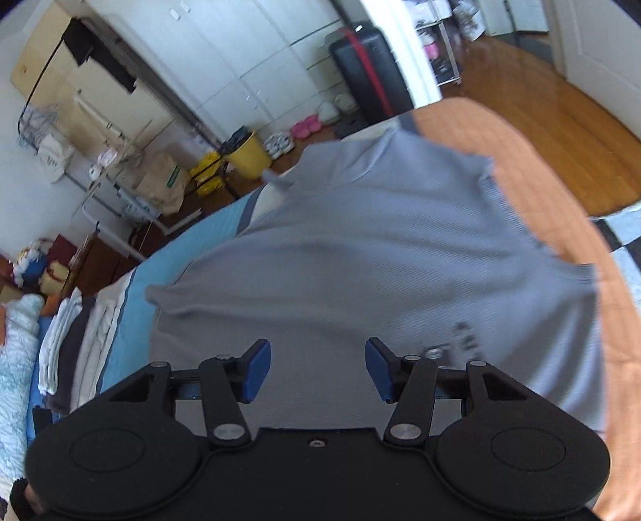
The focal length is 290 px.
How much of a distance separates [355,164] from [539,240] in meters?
0.295

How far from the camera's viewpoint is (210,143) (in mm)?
1624

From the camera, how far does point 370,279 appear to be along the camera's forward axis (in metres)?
0.319

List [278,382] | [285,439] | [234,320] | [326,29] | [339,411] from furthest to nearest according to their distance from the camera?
[326,29]
[234,320]
[278,382]
[339,411]
[285,439]

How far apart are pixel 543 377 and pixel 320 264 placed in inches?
10.73

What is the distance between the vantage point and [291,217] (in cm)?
43.7

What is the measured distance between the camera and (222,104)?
5.067ft

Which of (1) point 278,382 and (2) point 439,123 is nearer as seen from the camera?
(1) point 278,382

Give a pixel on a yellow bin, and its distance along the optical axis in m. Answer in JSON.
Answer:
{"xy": [248, 154], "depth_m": 1.491}

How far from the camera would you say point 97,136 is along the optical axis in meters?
1.561

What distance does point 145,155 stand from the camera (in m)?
1.779

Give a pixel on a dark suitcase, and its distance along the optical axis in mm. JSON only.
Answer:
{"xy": [368, 76], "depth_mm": 865}

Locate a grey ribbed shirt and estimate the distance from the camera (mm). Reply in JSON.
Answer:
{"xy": [381, 257], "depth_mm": 325}

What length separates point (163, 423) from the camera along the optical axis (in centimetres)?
5.5

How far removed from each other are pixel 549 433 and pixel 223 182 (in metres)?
1.695

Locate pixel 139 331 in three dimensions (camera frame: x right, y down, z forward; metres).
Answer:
(-0.411, 0.125, 0.603)

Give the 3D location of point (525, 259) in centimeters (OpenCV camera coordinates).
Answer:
(21.6, -1.9, 25.3)

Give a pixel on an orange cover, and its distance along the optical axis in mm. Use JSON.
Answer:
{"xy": [561, 225], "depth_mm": 260}

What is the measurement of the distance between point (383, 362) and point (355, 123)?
156.3cm

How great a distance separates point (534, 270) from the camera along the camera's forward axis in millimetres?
240

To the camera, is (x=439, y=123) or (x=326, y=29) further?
(x=326, y=29)
